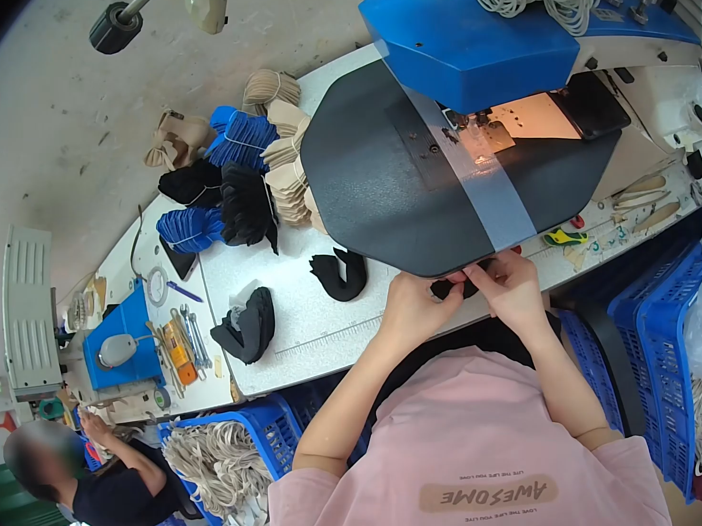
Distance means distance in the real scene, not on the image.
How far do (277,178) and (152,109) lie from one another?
14.61 inches

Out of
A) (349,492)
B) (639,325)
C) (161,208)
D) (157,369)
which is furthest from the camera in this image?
(161,208)

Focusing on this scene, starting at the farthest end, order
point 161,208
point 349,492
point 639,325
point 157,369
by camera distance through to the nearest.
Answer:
point 161,208
point 157,369
point 639,325
point 349,492

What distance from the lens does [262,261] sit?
1.606ft

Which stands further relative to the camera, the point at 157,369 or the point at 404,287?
the point at 157,369

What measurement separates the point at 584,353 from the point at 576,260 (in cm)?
75.2

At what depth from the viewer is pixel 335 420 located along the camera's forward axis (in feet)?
1.062

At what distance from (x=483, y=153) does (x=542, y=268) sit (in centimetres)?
22.7

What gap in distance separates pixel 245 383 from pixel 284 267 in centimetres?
23.0

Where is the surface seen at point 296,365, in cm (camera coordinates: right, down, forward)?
(-9.2, 16.5, 45.1)

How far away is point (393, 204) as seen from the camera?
236 millimetres

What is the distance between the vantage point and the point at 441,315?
29.5cm

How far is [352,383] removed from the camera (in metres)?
0.320

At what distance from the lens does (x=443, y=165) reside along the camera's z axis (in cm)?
22.6

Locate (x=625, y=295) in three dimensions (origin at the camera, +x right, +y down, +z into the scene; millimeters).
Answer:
(662, 64, 472)

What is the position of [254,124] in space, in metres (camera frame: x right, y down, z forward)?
(-0.165, -0.232, 0.433)

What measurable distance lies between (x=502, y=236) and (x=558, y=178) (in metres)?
0.077

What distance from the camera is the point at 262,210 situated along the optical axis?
43.0cm

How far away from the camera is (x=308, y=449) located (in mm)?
325

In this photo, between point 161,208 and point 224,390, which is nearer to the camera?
point 224,390

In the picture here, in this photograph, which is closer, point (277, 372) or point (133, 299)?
point (277, 372)

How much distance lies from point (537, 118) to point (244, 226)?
378 mm

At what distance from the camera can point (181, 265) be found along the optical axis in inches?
22.35
